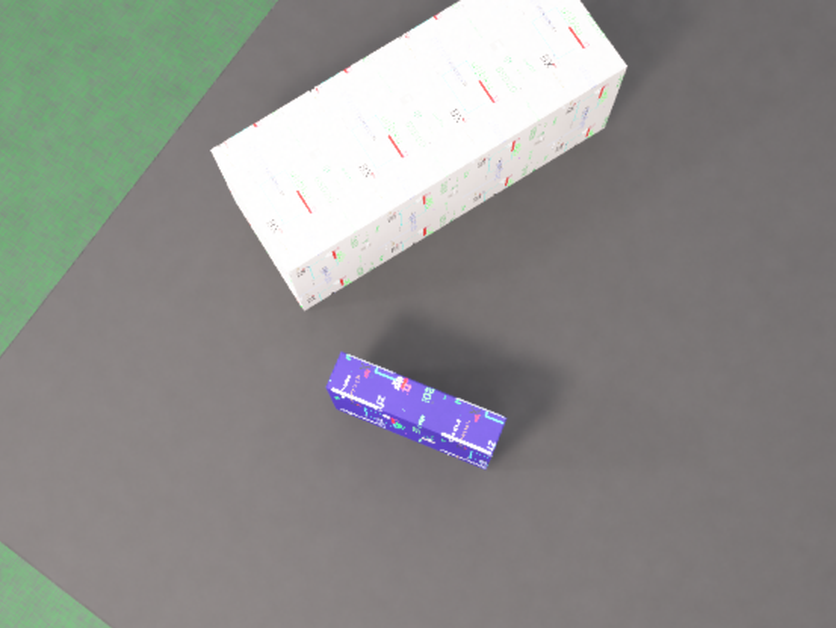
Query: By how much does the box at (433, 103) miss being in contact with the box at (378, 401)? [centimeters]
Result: 5.2 centimetres
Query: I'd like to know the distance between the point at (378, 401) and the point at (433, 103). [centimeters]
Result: 17.5 centimetres
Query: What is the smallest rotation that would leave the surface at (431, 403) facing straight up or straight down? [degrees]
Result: 0 deg
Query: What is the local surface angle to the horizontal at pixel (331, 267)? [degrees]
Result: 90 deg
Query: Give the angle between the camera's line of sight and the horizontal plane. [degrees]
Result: 77 deg
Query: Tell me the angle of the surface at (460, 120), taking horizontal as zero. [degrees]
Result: 0 deg
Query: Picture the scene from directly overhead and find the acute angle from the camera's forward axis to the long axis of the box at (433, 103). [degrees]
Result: 60 deg
